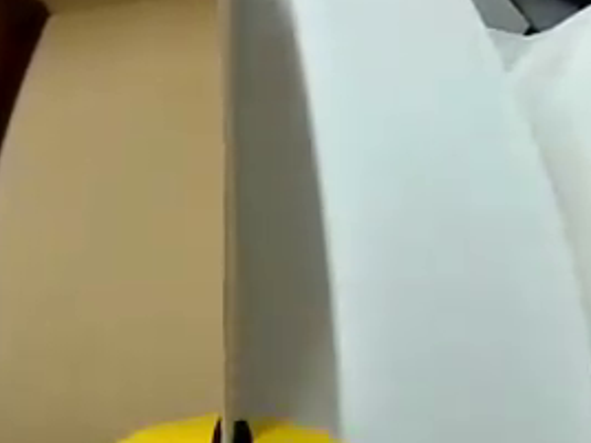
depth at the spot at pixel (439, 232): 19.9 cm
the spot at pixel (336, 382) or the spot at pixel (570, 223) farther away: the spot at pixel (570, 223)
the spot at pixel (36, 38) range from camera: 24.9 cm
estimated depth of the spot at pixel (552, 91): 22.5 cm
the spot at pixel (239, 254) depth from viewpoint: 19.1 cm
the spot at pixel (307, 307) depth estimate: 18.3 cm
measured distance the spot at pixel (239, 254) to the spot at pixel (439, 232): 8.8 cm
